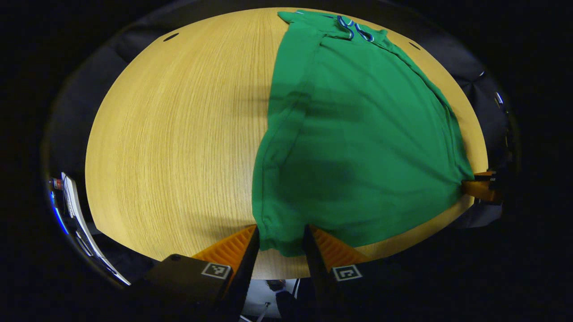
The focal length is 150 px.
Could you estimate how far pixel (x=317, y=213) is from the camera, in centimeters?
About 11.7 cm.
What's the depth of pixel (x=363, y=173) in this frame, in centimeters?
About 12.2 cm.
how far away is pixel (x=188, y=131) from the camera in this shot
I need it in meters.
About 0.116 m.
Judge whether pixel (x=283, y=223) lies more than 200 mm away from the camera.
Nope.
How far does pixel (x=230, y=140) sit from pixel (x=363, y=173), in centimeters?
About 12.8 cm.
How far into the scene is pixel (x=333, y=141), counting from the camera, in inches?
About 4.9 in.
